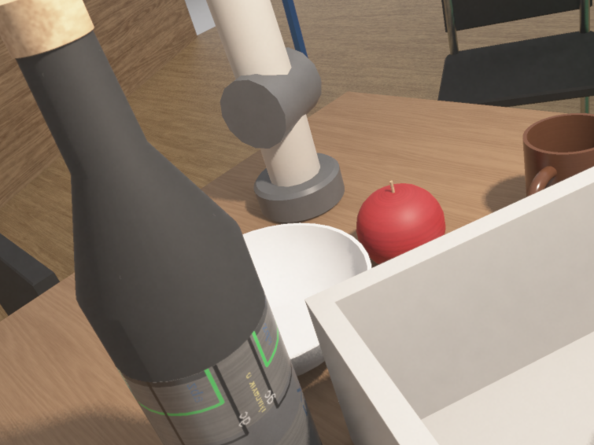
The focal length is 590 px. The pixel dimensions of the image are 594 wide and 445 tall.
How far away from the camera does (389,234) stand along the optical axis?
1.525 ft

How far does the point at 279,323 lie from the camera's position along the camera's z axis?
48.2cm

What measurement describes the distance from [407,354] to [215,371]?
0.137 m

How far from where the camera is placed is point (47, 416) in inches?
18.42

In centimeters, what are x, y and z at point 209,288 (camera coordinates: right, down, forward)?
(-3.4, 2.6, 23.3)

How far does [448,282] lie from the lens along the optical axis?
32.9cm

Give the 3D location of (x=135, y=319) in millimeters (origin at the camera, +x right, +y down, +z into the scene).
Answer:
(-62, 37, 228)

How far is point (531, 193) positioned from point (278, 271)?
214mm

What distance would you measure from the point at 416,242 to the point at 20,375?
0.362 meters

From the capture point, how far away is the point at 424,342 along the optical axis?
0.343 metres

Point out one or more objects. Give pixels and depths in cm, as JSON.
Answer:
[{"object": "bottle", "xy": [157, 258], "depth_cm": 22.5}]

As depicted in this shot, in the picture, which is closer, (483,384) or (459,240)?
(459,240)

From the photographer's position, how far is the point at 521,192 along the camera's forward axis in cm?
55.2

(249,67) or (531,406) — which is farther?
(249,67)

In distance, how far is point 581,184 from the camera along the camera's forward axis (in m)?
0.335

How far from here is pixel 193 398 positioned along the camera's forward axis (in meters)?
0.252

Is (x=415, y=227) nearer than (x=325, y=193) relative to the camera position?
Yes

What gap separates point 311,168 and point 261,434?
14.36 inches
